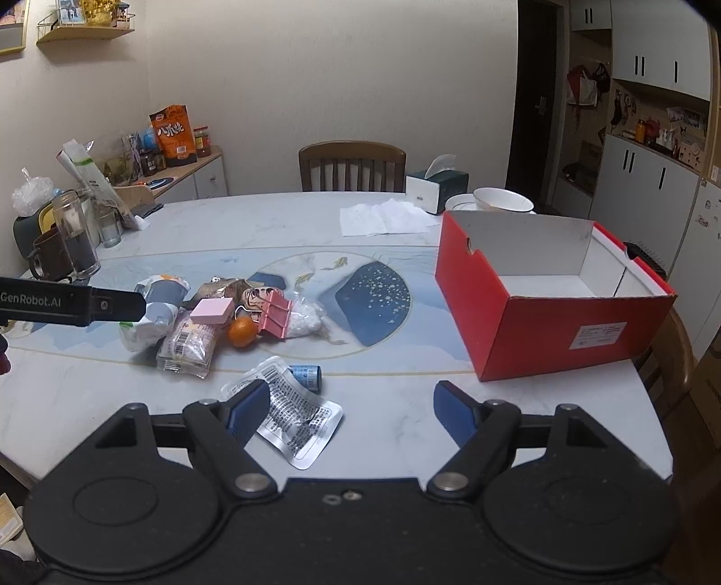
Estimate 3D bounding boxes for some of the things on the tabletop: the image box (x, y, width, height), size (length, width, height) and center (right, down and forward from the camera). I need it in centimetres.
1. blue can: [289, 365, 33, 28], [2.8, 1.8, 2.6], [-5.3, 8.9, 31.8] cm

